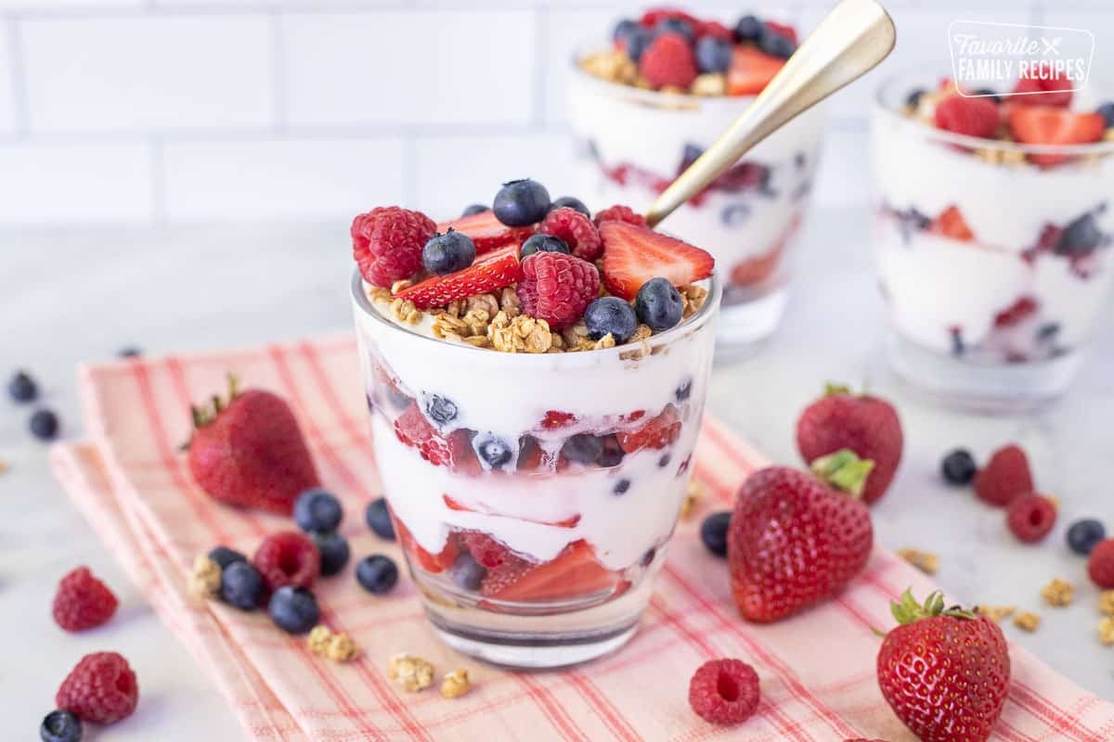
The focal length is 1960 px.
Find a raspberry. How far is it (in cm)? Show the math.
Pixel: (390, 244)
Edge pixels: (360, 272), (421, 212)
Size in pixels = √((421 - 360)² + (272 - 212)²) = 86 px
Actual size ≈ 2.0 cm
Distance from the camera = focal length × actual size / size in pixels = 1960 × 2.0 / 86 = 45.6 cm
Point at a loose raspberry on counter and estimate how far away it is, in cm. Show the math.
Pixel: (99, 689)
Edge pixels: (55, 698), (136, 682)
Size in pixels = √((136 - 55)² + (698 - 682)²) = 83 px
Actual size ≈ 2.0 cm
Distance from the camera = focal length × actual size / size in pixels = 1960 × 2.0 / 83 = 47.2 cm
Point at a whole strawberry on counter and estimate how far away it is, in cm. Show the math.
Pixel: (798, 535)
Edge pixels: (743, 615), (857, 457)
Size in pixels = √((857 - 743)² + (615 - 457)²) = 195 px
Actual size ≈ 5.0 cm
Distance from the camera = focal length × actual size / size in pixels = 1960 × 5.0 / 195 = 50.3 cm
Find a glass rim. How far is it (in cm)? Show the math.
Pixel: (583, 355)
Edge pixels: (362, 312), (700, 328)
Size in pixels = √((700 - 362)² + (328 - 312)²) = 338 px
Actual size ≈ 7.9 cm
Distance from the camera = focal length × actual size / size in pixels = 1960 × 7.9 / 338 = 45.8 cm
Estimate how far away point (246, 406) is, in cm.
55.4
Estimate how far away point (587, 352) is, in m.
0.44
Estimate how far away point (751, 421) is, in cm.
63.0
